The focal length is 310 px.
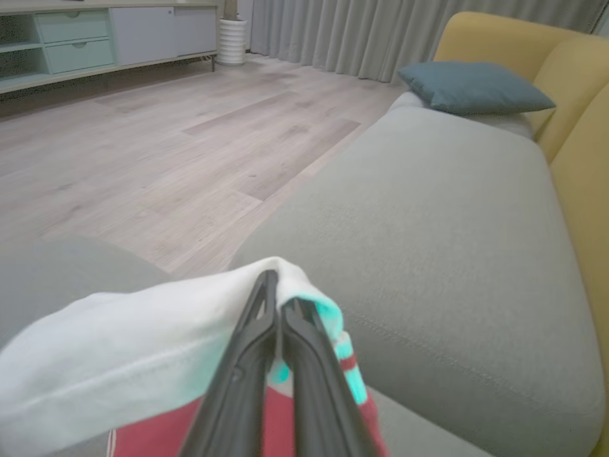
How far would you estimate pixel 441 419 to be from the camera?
39.9 centimetres

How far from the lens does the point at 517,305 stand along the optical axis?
46.0 centimetres

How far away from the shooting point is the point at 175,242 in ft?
3.184

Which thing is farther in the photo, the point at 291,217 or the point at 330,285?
the point at 291,217

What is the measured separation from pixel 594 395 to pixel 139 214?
3.907ft

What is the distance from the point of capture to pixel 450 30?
2217 mm

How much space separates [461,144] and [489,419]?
786mm

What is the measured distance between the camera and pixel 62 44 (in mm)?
1630

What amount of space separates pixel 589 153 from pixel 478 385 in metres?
0.823

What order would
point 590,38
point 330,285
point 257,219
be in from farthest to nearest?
point 590,38 > point 257,219 > point 330,285

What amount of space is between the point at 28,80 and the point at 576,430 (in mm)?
2370

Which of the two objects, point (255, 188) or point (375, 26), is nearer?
point (255, 188)

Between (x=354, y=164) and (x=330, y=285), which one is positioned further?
(x=354, y=164)

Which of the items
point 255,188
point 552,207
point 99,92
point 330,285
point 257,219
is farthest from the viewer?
point 99,92

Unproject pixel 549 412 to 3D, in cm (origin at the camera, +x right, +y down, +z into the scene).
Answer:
(29.5, 22.1, 37.2)

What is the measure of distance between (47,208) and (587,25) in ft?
11.840

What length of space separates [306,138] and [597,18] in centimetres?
243.2

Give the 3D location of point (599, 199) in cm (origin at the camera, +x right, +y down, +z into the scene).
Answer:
(63.2, -6.1, 71.0)

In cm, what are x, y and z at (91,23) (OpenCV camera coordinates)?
(-121.1, -117.6, 172.9)

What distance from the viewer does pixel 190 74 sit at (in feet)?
8.615

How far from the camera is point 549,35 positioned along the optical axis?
6.349ft

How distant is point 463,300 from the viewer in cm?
44.7

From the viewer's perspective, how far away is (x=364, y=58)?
3.212 meters
